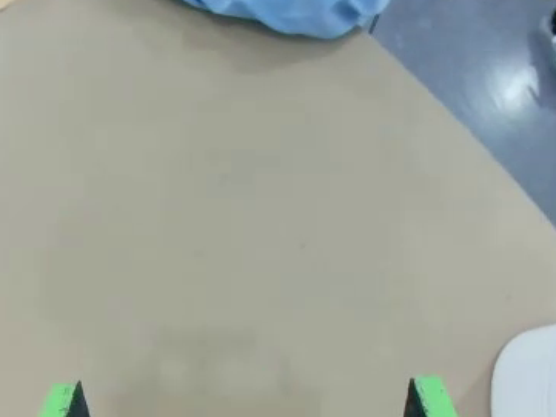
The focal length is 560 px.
Report the depth value at the surface at column 42, row 188. Tell me briefly.
Answer:
Approximately 45.0 cm.
Which is at less depth: the surface at column 200, row 402 or the surface at column 433, row 174? Answer in a sentence.
Answer:
The surface at column 200, row 402 is the nearer one.
Distance of the surface at column 122, row 330 from the lens? Tell me briefly.
Answer:
Estimated at 42.7 cm.
